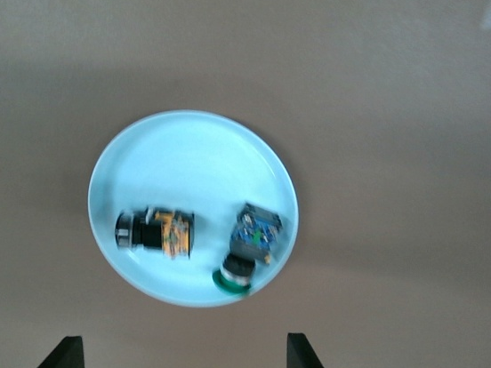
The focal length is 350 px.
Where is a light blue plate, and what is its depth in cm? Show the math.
Pixel: (179, 154)
Edge pixels: (88, 209), (298, 209)
Apparent span = 298 - 88 = 210 px
Actual span ~ 18.4 cm
Distance from the camera = focal length * actual span / apparent span = 350 * 18.4 / 210 = 30.7 cm
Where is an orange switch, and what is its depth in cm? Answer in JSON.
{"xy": [158, 232], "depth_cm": 29.7}
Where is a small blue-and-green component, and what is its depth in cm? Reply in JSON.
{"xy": [252, 244], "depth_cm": 29.2}
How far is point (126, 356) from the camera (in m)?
0.40
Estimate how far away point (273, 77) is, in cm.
26.6
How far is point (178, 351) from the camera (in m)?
0.39
